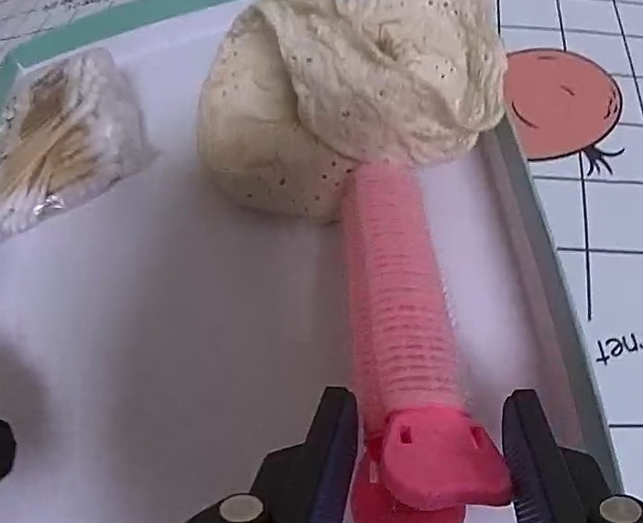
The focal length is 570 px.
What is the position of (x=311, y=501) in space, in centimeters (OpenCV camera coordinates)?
(-0.2, 3.7, 8.2)

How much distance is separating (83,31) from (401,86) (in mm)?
191

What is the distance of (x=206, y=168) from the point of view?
209 mm

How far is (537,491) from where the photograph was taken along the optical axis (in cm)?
8.1

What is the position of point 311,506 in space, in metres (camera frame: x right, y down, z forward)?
(-0.003, 0.037, 0.080)

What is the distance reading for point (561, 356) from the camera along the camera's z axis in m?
0.141

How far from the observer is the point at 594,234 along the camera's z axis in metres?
0.173

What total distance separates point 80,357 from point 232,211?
7.8cm

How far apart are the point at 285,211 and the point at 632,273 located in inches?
4.64

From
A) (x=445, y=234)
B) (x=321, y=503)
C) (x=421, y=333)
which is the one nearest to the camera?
(x=321, y=503)

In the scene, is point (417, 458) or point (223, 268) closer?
point (417, 458)

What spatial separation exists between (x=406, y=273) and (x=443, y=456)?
0.055m

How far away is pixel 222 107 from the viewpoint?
0.698 feet

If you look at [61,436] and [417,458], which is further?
[61,436]

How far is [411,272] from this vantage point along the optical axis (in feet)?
0.475

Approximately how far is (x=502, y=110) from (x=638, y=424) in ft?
0.344

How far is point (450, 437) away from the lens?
0.344 feet

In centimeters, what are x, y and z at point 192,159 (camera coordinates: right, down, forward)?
(-5.3, -4.0, 22.2)

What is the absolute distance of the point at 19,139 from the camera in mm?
213

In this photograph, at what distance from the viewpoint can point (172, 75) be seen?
25.3cm

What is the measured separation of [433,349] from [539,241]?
0.047 m

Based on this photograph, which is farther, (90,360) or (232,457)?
(90,360)

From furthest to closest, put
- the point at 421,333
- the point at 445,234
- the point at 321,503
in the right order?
the point at 445,234 → the point at 421,333 → the point at 321,503
